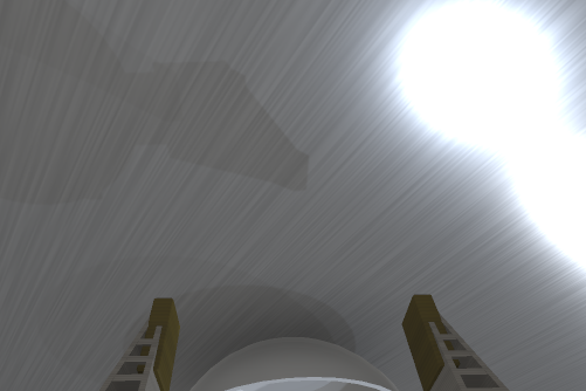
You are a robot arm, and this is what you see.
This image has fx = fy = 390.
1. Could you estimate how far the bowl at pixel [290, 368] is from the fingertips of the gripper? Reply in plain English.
6.5 cm from the fingertips.
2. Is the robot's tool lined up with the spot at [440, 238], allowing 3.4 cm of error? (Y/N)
N
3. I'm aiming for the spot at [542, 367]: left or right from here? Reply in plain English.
I'd say right.
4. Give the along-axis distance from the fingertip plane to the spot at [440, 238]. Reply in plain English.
5.1 cm forward.
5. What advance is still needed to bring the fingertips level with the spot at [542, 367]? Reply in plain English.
Approx. 5.6 cm.
